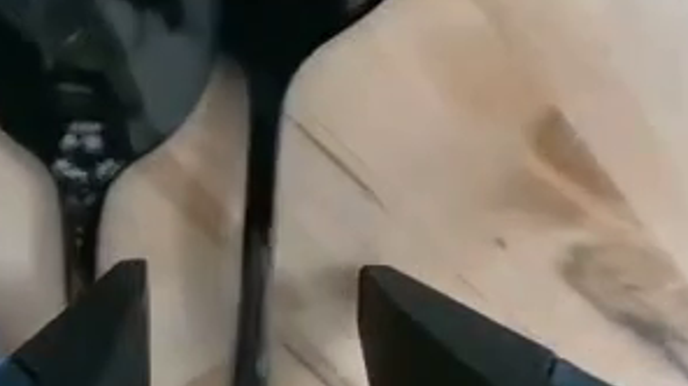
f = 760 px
Q1. What distance separates the surface at <226, 19> from the surface at <233, 373> (centimeters)? Just the number.
A1. 5.8

Q2. How far into the scene is the surface at <226, 19>, counting from the camera (centimeters)? Just the number.
A2. 9.7

Q3. depth from camera for the surface at <233, 373>
Answer in centimeters. Just the number.
A3. 12.2

Q4. depth of the surface at <242, 289>
Answer in centimeters. Just the number.
A4. 11.6

Q5. Tell me the distance between the surface at <649, 196> and the surface at <149, 70>. Answer in centimeters. Just the number.
A5. 7.0

Q6. Measure the surface at <554, 117> to the surface at <617, 96>, straight line. Answer in centimeters. Just the number.
A6. 0.8

Q7. So is the surface at <617, 96> further from the camera than 21 centimeters, would you say? Write 1 for yes and 0 for no.
A7. 0

